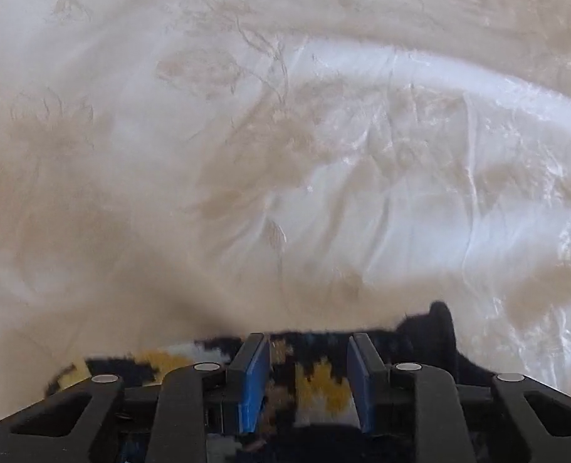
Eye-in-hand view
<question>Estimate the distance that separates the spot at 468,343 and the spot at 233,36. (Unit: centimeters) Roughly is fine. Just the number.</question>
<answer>26</answer>
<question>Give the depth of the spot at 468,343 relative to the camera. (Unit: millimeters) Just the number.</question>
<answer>236</answer>
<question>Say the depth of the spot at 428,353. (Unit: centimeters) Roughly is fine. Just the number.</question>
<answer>20</answer>
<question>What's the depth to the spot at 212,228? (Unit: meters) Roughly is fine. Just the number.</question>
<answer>0.22</answer>
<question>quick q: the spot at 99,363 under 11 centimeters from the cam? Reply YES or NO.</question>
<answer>NO</answer>
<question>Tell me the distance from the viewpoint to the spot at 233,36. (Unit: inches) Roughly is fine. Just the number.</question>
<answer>13</answer>
